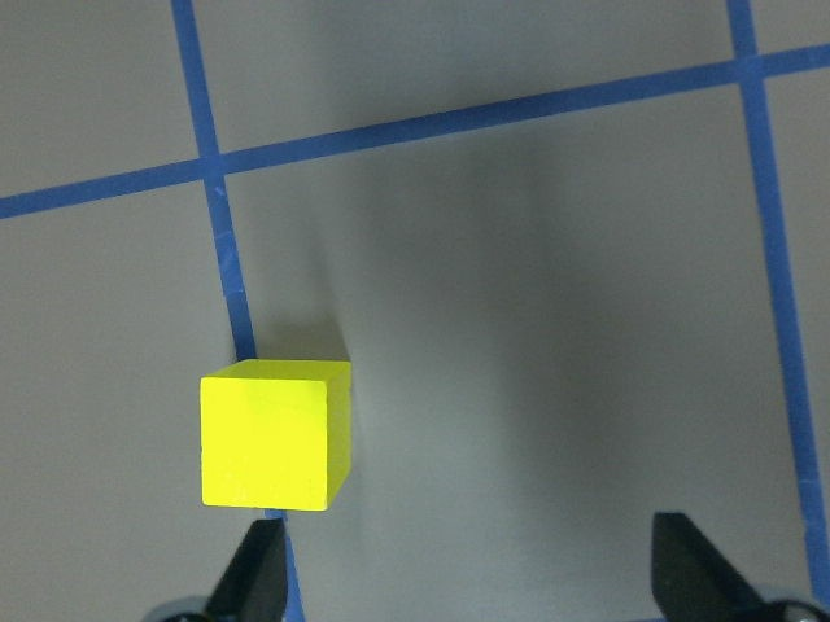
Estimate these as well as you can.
In this image, is the yellow block at pixel (275, 436) less than 70 mm from the tips of the fingers? Yes or no?
no
